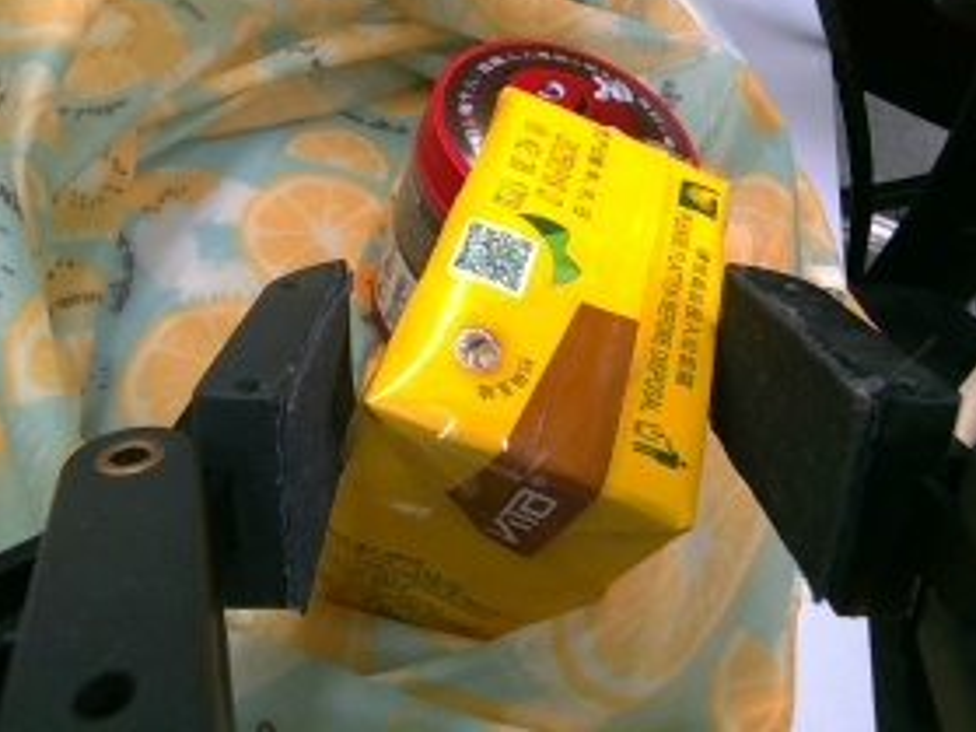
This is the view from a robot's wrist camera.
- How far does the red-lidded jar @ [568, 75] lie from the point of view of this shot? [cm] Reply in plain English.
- The red-lidded jar @ [568, 75] appears at a camera distance of 18.1 cm.
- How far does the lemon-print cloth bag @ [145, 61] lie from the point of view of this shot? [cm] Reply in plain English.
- The lemon-print cloth bag @ [145, 61] appears at a camera distance of 19.7 cm.
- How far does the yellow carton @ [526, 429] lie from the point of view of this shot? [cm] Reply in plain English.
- The yellow carton @ [526, 429] appears at a camera distance of 8.6 cm.
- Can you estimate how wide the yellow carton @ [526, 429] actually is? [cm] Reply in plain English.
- In reality, the yellow carton @ [526, 429] is 3.9 cm wide.
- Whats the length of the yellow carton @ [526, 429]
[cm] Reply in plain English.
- The estimate for the length of the yellow carton @ [526, 429] is 8.4 cm.
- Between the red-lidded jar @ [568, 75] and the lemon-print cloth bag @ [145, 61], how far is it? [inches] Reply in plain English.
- The estimated distance from the red-lidded jar @ [568, 75] to the lemon-print cloth bag @ [145, 61] is 4.3 in.
